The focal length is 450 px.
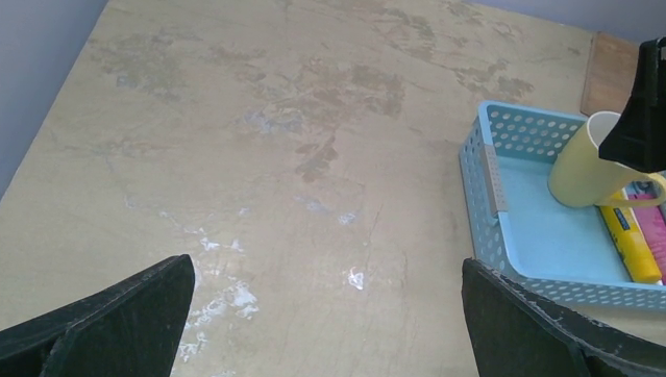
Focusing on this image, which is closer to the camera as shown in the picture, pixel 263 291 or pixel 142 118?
pixel 263 291

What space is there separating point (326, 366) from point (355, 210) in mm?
164

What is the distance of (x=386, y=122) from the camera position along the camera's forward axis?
1.857ft

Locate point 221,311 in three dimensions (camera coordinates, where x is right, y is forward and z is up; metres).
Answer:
(-0.100, 0.405, -0.111)

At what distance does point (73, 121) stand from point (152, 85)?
92 millimetres

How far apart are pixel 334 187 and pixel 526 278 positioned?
0.712ft

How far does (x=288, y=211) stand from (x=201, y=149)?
11.8 centimetres

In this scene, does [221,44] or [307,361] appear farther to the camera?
[221,44]

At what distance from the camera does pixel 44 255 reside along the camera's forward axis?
0.401 m

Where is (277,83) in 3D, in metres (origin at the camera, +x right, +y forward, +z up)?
(-0.069, 0.564, 0.130)

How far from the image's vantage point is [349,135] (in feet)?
1.781

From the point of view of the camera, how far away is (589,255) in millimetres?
514

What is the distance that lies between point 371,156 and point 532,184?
20.8 cm

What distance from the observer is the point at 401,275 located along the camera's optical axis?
0.457 meters

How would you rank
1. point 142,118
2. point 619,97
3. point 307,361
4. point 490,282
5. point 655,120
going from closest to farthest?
point 490,282 → point 655,120 → point 307,361 → point 142,118 → point 619,97

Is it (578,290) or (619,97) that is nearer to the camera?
(578,290)

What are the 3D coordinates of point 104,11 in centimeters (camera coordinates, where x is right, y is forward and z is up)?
(-28.7, 57.4, 22.2)

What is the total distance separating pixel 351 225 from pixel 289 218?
0.218ft

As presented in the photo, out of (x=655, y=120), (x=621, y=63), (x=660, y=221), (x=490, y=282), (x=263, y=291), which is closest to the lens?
(x=490, y=282)

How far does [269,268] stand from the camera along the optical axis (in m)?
0.435

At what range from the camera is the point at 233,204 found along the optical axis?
46.4 cm

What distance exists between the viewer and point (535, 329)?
0.290ft

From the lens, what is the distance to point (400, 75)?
2.027 ft
